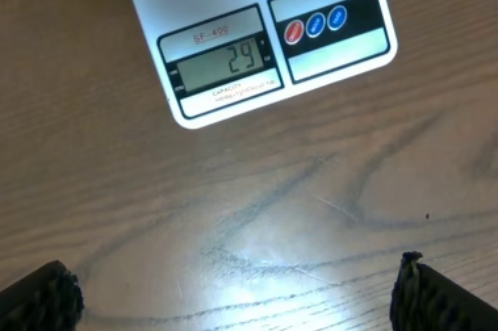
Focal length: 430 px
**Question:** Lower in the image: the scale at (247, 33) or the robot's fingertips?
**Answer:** the robot's fingertips

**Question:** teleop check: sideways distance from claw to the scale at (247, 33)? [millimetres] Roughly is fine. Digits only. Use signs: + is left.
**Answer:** -6

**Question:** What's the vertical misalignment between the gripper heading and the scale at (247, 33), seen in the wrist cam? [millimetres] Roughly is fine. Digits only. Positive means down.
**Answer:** -14

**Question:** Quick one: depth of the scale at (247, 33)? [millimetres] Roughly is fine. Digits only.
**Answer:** 267

